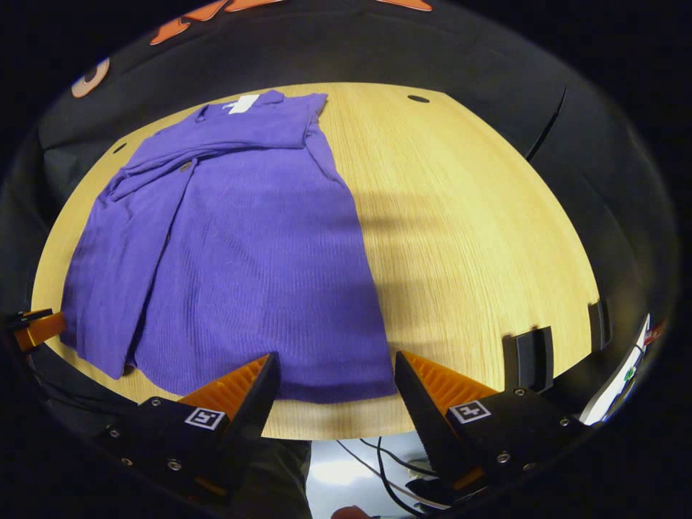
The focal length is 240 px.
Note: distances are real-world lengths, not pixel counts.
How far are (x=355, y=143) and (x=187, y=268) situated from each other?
0.873 ft

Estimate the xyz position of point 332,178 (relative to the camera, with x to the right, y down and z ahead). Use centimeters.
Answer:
(-1.3, -9.6, 22.8)

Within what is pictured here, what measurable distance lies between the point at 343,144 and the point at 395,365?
29.1 centimetres

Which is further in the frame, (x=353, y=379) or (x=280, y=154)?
(x=280, y=154)

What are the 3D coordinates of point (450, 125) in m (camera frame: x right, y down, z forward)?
(0.205, -0.291, 0.340)

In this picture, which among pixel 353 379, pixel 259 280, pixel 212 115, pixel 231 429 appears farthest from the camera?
pixel 212 115

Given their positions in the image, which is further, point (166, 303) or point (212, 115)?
point (212, 115)

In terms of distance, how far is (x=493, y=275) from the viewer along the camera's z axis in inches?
7.39

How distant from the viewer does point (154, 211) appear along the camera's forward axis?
19.5cm

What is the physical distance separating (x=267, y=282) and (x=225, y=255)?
0.162 feet

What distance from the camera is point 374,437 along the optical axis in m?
0.12

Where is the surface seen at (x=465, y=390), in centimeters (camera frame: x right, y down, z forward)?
(6.1, 7.3, 8.7)

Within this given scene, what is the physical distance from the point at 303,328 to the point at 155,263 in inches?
6.25

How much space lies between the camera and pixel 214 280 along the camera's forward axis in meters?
0.17

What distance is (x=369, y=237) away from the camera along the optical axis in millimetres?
201

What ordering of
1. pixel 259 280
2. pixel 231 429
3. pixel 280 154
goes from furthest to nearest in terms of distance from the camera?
pixel 280 154 > pixel 259 280 > pixel 231 429

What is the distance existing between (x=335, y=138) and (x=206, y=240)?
9.07 inches

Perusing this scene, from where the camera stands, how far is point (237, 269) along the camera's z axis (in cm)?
17.2

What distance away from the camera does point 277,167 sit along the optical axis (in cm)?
23.4

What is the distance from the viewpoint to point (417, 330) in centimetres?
16.3

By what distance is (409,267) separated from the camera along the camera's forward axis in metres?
0.19

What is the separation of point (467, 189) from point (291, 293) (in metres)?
0.24

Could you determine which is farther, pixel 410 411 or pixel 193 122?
pixel 193 122
